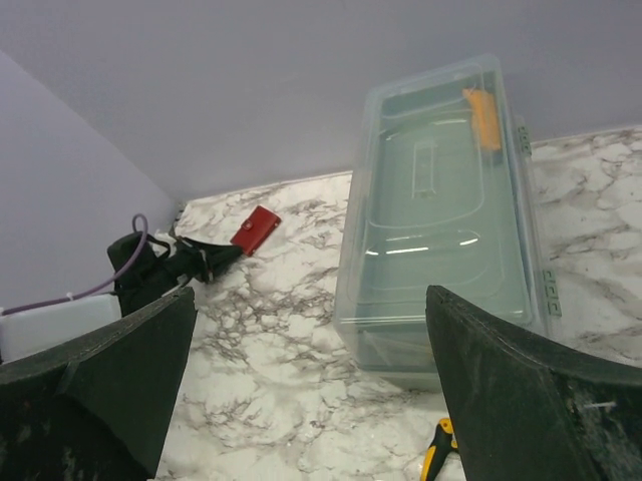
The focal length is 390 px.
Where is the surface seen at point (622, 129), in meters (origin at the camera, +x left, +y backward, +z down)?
(-0.476, -0.620, -0.182)

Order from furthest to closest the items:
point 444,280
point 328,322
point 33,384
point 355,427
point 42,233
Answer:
point 42,233 > point 328,322 > point 355,427 > point 444,280 > point 33,384

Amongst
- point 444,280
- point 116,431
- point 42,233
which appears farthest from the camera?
point 42,233

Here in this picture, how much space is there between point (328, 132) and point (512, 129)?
37.8 centimetres

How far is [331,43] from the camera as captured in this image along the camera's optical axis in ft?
2.015

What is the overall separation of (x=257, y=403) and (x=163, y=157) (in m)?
0.629

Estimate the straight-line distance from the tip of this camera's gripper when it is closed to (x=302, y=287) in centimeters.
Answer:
57.2

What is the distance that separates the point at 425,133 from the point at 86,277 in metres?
0.771

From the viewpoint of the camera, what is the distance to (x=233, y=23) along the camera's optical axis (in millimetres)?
618

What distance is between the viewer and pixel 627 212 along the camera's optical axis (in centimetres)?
54.2

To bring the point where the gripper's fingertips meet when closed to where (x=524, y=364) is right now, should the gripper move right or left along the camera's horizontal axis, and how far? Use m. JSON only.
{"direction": "right", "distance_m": 0.044}

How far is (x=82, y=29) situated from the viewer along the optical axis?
2.246 ft

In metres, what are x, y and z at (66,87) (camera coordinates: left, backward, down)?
(0.538, -0.812, -0.326)

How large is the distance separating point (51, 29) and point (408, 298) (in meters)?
0.787

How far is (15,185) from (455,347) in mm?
916

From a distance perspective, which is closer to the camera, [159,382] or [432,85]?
[159,382]

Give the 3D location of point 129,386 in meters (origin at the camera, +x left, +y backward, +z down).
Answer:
(0.049, -0.099, 0.036)

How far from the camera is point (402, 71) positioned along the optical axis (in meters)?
0.630

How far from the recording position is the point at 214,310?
0.780 meters

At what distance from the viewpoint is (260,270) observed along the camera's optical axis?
79.0 cm

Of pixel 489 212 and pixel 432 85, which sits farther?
pixel 432 85

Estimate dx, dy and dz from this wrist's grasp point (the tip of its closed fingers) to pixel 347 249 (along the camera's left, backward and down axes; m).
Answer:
(-0.032, -0.297, -0.013)

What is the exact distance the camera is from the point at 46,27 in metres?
0.696

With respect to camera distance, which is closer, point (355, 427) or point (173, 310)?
point (173, 310)

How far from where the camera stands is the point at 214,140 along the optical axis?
2.814 ft

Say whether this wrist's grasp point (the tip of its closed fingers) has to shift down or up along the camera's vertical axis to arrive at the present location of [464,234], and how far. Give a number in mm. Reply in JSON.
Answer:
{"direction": "up", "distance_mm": 28}

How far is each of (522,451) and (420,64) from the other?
63.7 centimetres
